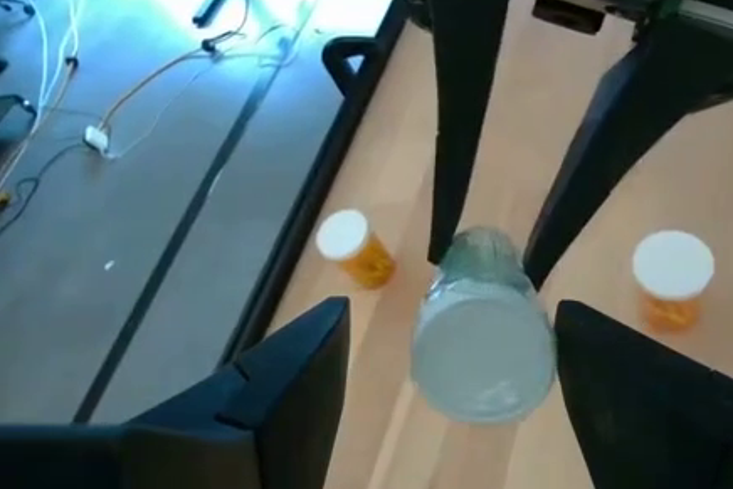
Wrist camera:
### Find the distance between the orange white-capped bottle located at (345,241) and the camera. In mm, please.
around 435 millimetres

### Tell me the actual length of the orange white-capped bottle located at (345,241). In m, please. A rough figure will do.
around 0.07 metres

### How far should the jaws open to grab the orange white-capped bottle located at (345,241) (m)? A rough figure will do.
around 0.04 metres

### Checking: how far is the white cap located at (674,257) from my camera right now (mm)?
around 330 millimetres

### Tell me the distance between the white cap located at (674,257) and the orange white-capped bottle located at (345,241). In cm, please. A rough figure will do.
around 24 centimetres

